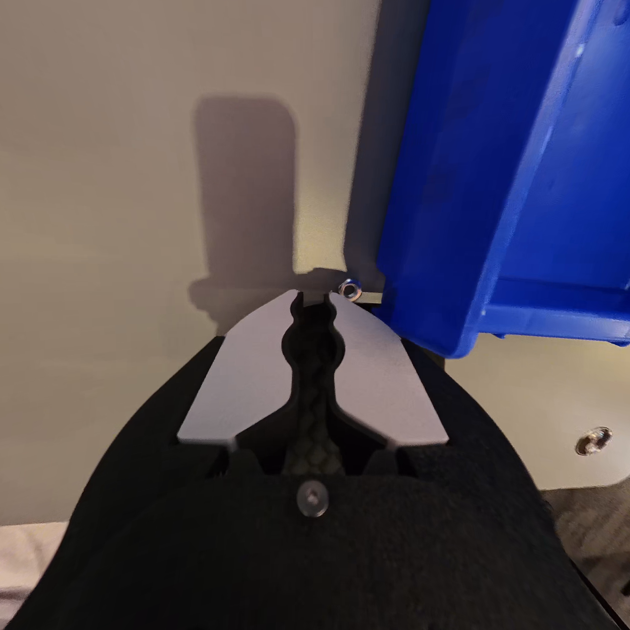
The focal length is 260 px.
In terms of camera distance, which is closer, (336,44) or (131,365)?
(336,44)

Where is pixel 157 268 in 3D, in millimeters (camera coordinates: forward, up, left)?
(147, 26, 88)

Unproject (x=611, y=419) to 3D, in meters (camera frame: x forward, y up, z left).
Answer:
(0.244, -0.097, -0.273)

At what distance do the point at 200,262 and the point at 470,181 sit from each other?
0.13 metres

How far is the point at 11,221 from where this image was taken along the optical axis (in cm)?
13.0

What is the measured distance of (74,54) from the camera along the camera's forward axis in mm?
112

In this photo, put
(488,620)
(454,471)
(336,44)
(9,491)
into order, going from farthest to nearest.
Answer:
(9,491) → (336,44) → (454,471) → (488,620)

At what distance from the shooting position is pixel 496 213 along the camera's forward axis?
0.06m

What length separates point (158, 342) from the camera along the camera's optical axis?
16.3cm

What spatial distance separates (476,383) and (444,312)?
17.0cm

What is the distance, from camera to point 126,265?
14.5 centimetres

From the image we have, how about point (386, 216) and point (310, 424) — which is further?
point (310, 424)

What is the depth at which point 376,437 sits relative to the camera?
2.51 inches

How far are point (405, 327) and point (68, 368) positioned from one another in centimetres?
19.7

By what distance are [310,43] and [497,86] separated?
10.1 centimetres

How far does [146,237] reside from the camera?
141 mm

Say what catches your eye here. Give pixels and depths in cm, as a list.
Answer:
- small silver nut (349, 285): 16.3 cm
- tabletop (102, 170): 12.8 cm

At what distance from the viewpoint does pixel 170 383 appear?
0.08m
